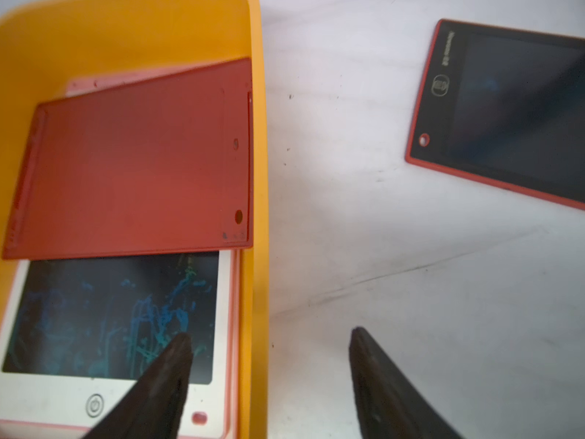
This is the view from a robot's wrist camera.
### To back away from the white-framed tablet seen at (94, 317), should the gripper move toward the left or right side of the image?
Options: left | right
right

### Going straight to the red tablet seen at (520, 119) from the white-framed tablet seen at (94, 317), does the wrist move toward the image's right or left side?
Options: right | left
right

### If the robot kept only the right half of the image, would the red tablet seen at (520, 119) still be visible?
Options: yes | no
yes

